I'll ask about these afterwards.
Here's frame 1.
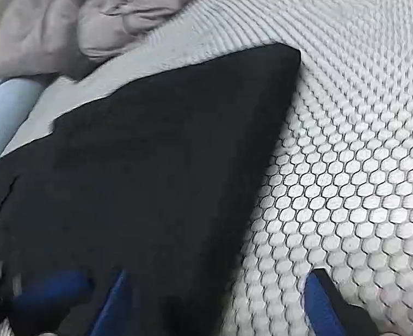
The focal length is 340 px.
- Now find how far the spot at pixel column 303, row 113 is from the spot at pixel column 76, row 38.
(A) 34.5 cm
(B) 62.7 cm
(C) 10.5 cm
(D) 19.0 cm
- B
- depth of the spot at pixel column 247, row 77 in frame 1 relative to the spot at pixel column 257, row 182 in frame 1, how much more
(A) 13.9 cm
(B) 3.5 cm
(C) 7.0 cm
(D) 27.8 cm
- B
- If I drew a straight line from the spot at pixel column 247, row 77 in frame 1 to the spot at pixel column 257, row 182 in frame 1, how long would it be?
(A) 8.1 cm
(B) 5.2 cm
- A
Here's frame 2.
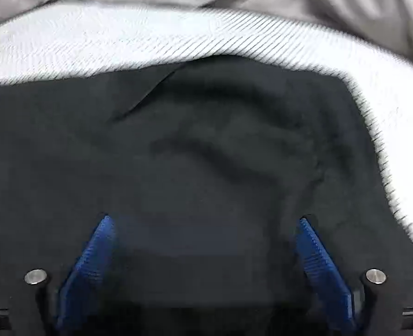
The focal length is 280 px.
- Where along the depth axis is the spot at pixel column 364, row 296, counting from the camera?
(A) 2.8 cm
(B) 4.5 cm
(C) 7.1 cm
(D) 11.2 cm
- C
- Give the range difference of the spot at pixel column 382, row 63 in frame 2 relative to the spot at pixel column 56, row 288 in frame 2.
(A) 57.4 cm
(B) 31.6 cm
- B
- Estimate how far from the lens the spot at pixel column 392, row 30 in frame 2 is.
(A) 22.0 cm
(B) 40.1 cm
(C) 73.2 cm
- B
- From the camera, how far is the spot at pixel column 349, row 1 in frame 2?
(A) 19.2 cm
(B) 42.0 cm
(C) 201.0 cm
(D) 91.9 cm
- B
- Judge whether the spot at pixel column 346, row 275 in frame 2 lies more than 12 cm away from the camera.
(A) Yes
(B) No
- B
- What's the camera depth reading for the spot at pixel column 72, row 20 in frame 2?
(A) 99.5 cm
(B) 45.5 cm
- B
